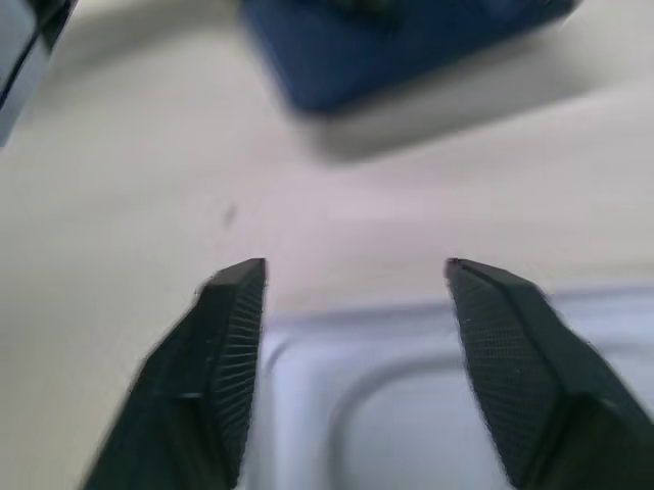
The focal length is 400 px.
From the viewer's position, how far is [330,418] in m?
0.131

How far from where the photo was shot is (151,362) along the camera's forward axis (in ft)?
0.208

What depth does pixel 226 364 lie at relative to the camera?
6.6cm

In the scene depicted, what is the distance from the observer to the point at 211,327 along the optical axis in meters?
0.068

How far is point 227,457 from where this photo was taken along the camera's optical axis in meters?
0.065

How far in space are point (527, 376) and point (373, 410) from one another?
75 millimetres

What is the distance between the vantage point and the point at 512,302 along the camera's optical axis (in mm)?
72

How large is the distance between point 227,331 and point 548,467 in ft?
0.181

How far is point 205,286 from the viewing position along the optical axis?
7.8 centimetres

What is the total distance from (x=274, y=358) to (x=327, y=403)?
24mm

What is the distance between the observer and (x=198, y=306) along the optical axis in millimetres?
73

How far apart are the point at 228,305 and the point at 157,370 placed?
16mm

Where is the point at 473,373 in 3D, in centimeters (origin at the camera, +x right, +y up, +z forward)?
(3.2, -2.7, 8.5)

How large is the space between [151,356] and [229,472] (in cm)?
2.3

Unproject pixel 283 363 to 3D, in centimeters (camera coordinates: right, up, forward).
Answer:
(-1.3, -4.1, 14.1)

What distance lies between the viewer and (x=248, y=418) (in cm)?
7.6

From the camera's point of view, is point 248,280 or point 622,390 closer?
point 622,390

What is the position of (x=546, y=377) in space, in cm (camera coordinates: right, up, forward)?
(3.4, -2.0, 6.0)
